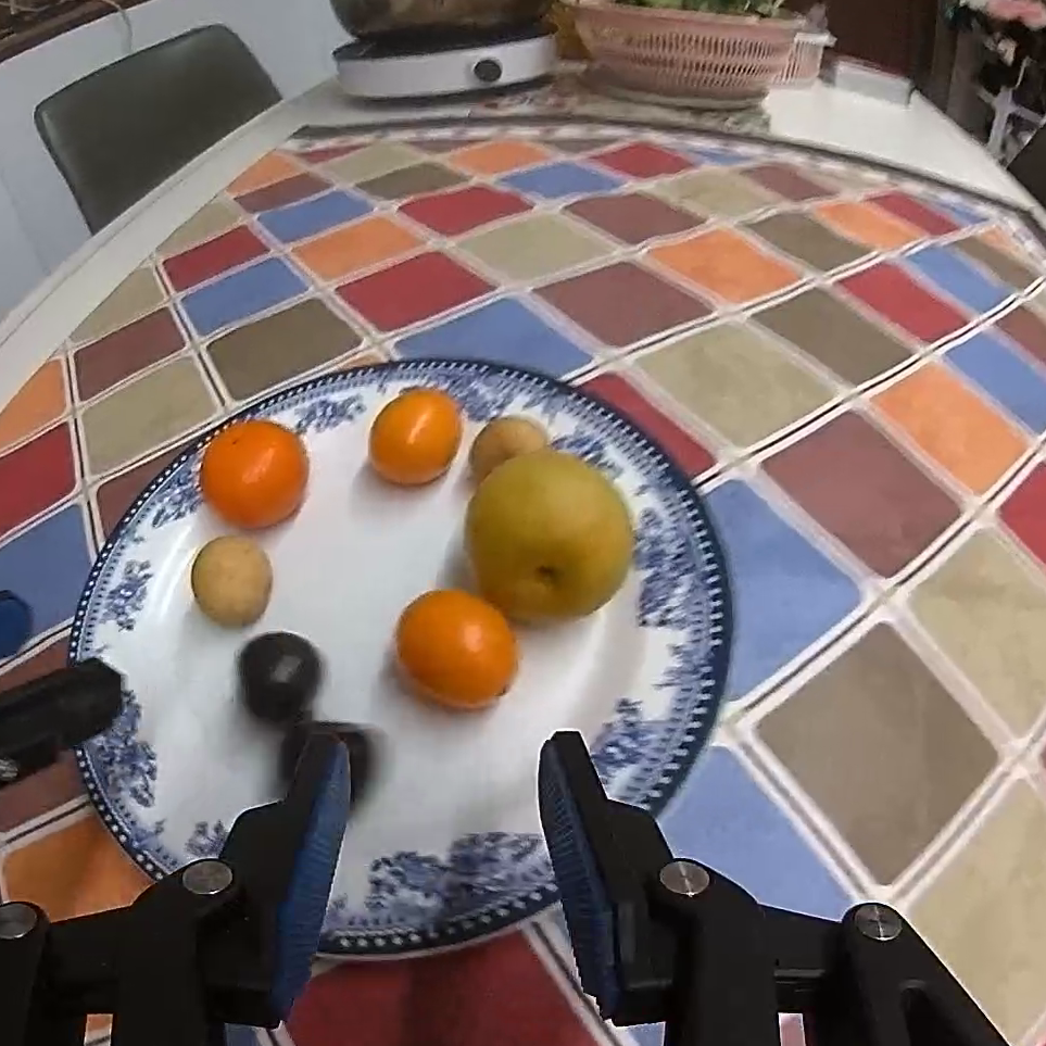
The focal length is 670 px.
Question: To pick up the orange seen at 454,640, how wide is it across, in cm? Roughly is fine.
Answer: 3 cm

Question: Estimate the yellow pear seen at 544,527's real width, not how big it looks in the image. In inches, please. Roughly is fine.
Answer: 2 in

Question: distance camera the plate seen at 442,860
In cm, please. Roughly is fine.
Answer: 16 cm

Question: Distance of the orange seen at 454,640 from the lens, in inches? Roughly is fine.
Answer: 7 in

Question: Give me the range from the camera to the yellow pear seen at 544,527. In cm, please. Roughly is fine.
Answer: 17 cm

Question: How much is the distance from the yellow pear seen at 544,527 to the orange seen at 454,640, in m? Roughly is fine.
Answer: 0.04 m

